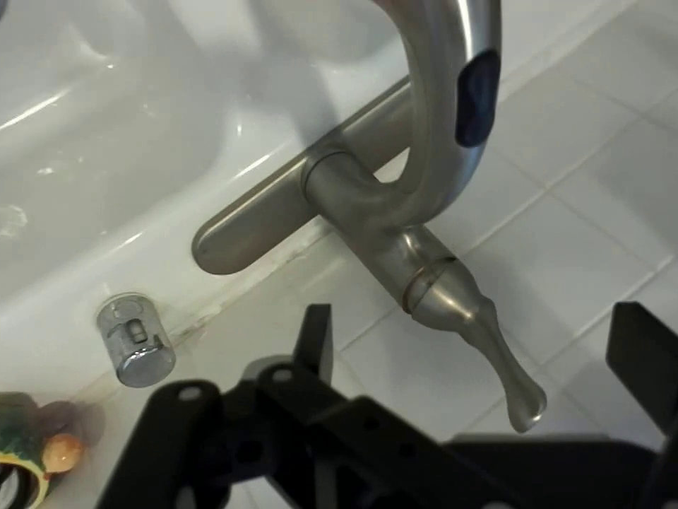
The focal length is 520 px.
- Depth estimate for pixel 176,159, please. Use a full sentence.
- Looking through the camera, pixel 176,159 is about 15.1 in away.
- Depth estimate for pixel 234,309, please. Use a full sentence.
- Looking through the camera, pixel 234,309 is about 19.2 in away.
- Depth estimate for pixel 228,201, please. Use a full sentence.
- Looking through the camera, pixel 228,201 is about 16.6 in away.
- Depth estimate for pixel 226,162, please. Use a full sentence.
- Looking through the camera, pixel 226,162 is about 15.8 in away.
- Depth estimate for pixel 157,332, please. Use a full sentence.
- Looking through the camera, pixel 157,332 is about 16.1 in away.
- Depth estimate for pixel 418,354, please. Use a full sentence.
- Looking through the camera, pixel 418,354 is about 15.6 in away.
